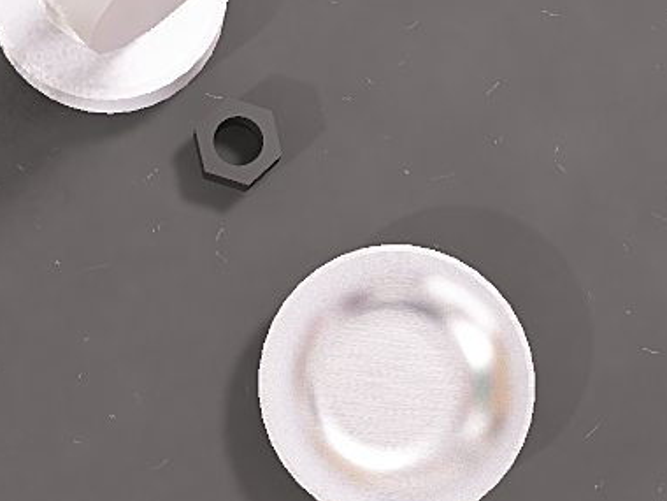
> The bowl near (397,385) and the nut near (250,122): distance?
14.9 cm
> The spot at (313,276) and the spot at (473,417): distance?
10.7 cm
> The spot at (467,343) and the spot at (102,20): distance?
25.5 cm
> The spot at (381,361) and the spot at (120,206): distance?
15.0 cm
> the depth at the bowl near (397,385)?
59.2 cm.
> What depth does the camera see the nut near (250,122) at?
Looks like 58.6 cm.
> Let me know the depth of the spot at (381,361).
59.2 cm.
